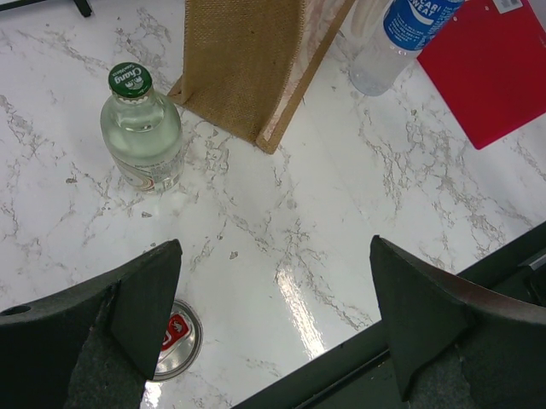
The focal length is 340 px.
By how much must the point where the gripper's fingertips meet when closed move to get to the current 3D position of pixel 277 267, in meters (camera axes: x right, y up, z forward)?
(0.001, -0.051, 0.231)

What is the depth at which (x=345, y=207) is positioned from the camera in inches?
16.64

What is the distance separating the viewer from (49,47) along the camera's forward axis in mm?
386

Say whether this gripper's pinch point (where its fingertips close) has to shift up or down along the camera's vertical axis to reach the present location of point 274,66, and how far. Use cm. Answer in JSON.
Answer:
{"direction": "up", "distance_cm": 14.2}

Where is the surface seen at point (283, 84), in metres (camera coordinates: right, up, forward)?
(0.005, 0.109, 0.299)

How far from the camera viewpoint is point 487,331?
6.6 centimetres

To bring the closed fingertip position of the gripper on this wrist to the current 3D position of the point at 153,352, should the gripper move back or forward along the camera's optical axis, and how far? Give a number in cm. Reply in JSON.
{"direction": "back", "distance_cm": 3.3}

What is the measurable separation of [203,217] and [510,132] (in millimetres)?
501

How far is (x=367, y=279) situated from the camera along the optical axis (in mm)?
404

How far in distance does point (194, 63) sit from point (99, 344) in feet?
1.016

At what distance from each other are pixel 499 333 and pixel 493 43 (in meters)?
0.685

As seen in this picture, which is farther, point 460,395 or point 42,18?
point 42,18

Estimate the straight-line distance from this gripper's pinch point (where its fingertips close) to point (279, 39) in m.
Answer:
0.191

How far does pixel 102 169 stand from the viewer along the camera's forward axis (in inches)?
14.28

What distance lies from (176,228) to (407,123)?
0.354 m

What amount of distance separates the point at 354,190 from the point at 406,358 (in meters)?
0.337

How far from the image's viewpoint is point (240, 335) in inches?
13.84

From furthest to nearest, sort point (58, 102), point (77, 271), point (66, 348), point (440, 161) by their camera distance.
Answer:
point (440, 161), point (58, 102), point (77, 271), point (66, 348)

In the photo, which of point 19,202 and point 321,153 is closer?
point 19,202

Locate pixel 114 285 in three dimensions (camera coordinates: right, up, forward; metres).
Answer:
(-0.045, -0.022, 0.091)

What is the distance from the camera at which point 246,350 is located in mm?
348

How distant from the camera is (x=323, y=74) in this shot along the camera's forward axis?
471 millimetres

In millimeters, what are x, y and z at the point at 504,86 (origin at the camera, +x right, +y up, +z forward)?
(381, 201, 555)

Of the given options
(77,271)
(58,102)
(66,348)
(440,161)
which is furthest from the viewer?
(440,161)

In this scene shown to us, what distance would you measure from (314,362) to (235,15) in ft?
1.150

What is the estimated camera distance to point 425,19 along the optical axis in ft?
1.149

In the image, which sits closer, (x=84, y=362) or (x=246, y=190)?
(x=84, y=362)
